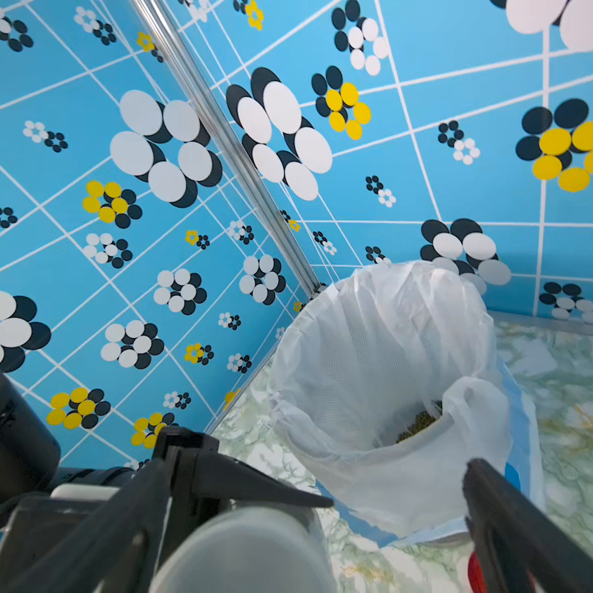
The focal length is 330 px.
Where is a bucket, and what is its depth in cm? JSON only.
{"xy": [379, 317], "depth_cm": 44.8}
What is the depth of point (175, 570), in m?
0.085
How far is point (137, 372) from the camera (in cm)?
70.5
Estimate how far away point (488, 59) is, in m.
0.406
